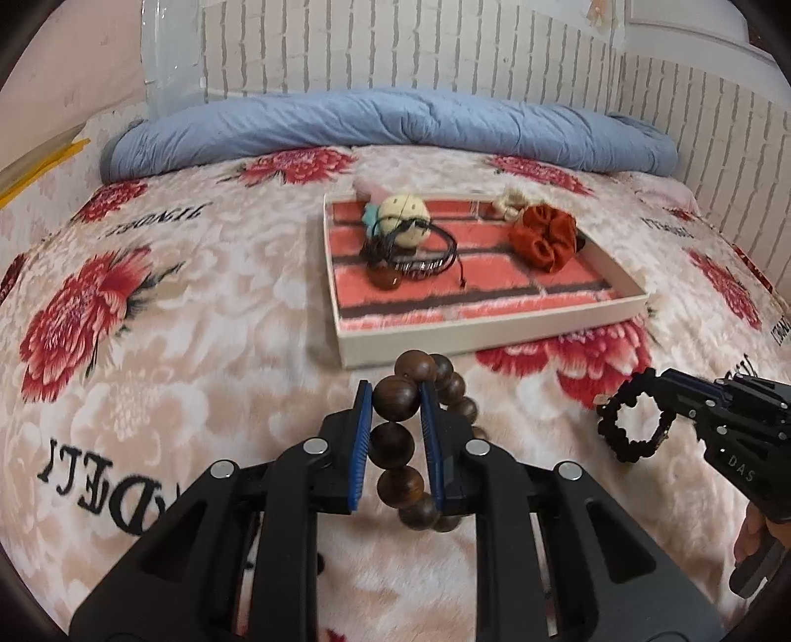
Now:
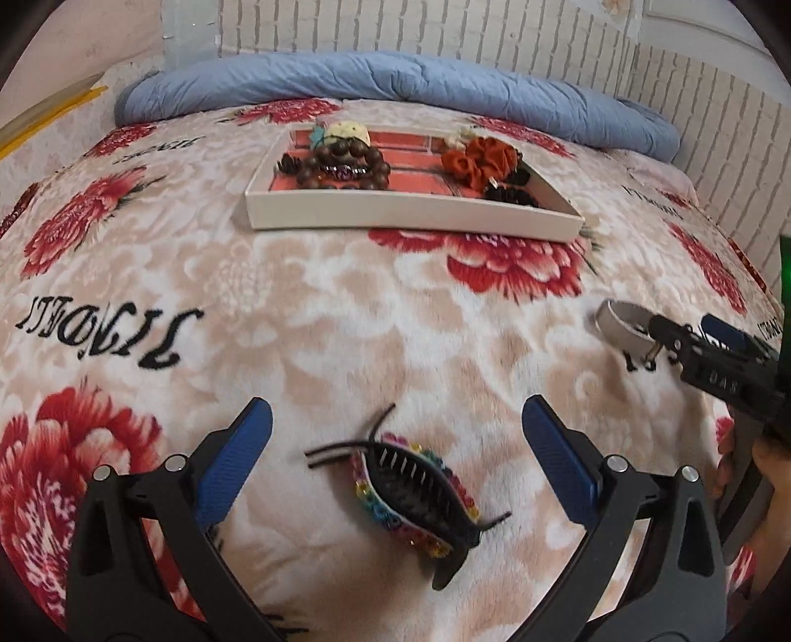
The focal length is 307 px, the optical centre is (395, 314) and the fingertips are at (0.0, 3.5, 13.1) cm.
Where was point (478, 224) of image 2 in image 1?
[573, 327]
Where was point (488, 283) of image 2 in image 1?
[595, 394]
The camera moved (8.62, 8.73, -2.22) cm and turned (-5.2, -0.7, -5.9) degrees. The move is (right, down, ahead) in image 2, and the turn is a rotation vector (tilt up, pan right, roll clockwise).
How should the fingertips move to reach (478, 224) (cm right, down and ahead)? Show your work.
In image 1: (573, 327)
Lens distortion: too large to triangulate
Depth by eye ≈ 26.3 cm
Right of the camera ≈ 7.6 cm
Down from the camera ≈ -8.1 cm
From the fingertips = (right, down, depth) - fingertips = (7.6, -8.1, 26.3) - (0.0, 3.5, 13.1) = (7.6, -11.6, 13.2) cm
Would closing now pinch that exact spot? no
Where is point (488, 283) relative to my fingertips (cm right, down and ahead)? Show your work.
In image 1: (595, 394)
Lens distortion: too large to triangulate
Depth by eye ≈ 22.9 cm
Right of the camera ≈ 7.2 cm
Down from the camera ≈ -2.4 cm
From the fingertips = (right, down, depth) - fingertips = (7.2, -2.4, 22.9) - (0.0, 3.5, 13.1) = (7.2, -5.9, 9.8) cm
Would closing now pinch that exact spot? no
